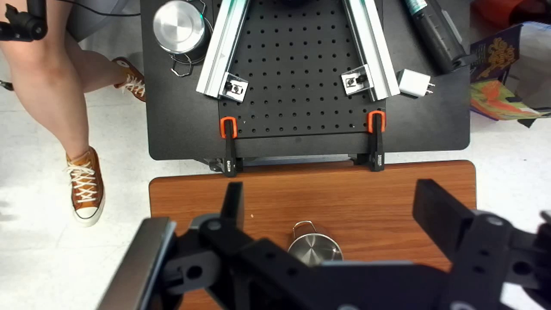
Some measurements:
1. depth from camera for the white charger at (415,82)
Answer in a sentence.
From the lens, the white charger at (415,82) is about 0.563 metres away.
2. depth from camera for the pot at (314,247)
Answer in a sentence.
From the lens, the pot at (314,247) is about 0.570 metres away.
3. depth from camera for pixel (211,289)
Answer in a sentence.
From the lens, pixel (211,289) is about 0.114 metres away.
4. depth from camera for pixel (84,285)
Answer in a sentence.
From the lens, pixel (84,285) is about 1.482 metres away.
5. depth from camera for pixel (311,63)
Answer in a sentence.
From the lens, pixel (311,63) is about 0.577 metres away.
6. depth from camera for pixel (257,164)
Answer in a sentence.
From the lens, pixel (257,164) is about 0.664 metres away.
